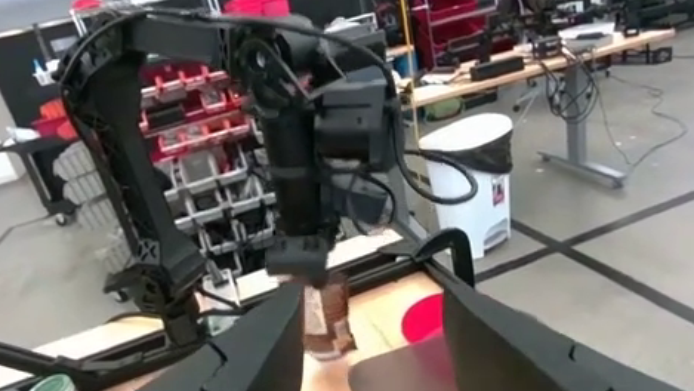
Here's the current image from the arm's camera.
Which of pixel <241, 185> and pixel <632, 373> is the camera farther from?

pixel <241, 185>

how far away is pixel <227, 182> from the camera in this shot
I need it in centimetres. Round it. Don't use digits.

two hundred twenty-three centimetres

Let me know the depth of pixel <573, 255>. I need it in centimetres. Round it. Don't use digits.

two hundred twenty-two centimetres

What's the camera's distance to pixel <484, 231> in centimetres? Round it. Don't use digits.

two hundred thirty-four centimetres

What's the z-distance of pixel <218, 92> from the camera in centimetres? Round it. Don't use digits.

two hundred eighteen centimetres

